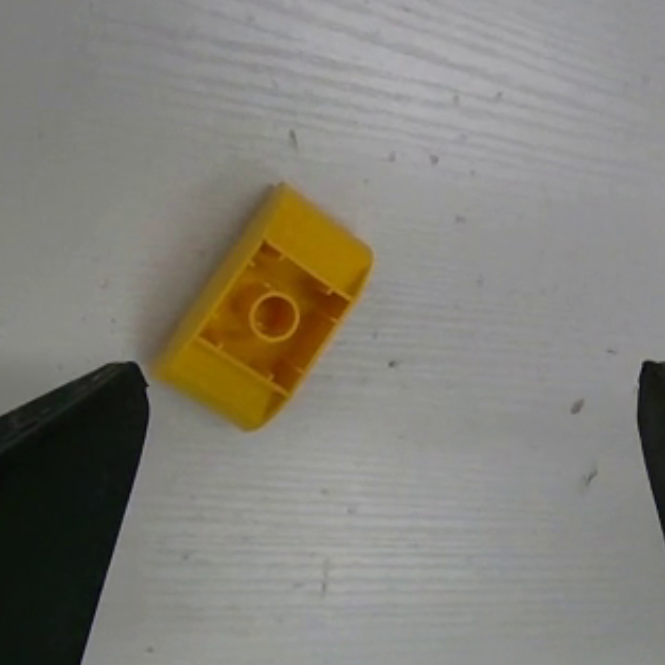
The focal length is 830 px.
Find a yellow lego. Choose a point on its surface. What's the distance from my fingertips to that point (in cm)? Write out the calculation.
Where the fingertips would meet: at (385, 381), depth ≈ 14.9 cm
Yellow lego: at (287, 283), depth ≈ 22.0 cm
Forward = object depth - fingertip depth = 22.0 - 14.9 = 7.1 cm
Right of the fingertips ≈ -2.9 cm
Down from the fingertips ≈ -1.8 cm
Distance = √(forward² + right² + down²) = √(7.1² + (-2.9)² + (-1.8)²) = 7.9 cm
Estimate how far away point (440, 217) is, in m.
0.254
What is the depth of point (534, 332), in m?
0.273
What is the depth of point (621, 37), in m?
0.270
